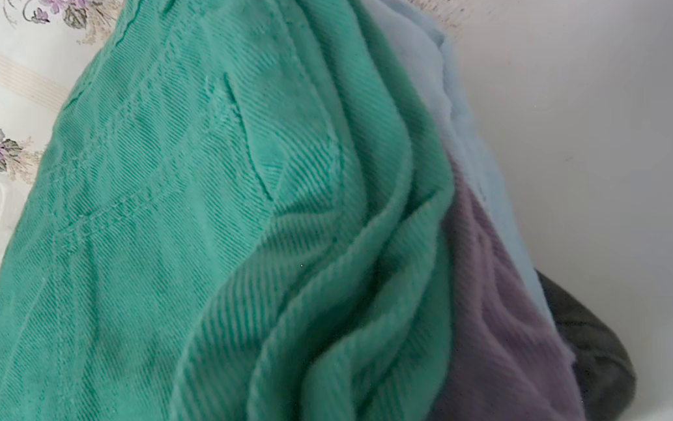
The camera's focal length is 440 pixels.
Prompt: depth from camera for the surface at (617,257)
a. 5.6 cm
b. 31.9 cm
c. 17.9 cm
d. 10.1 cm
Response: c. 17.9 cm

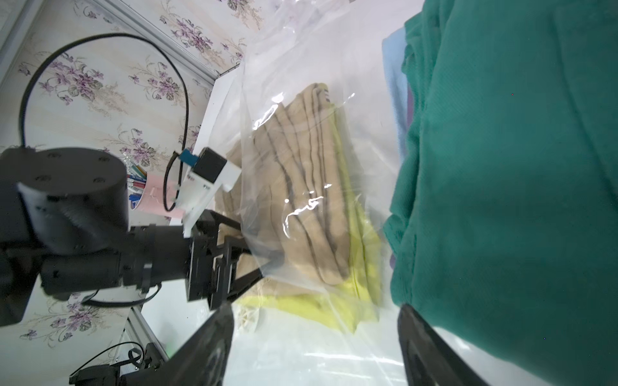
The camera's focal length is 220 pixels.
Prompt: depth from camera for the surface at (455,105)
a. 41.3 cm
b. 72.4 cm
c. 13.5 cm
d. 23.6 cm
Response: c. 13.5 cm

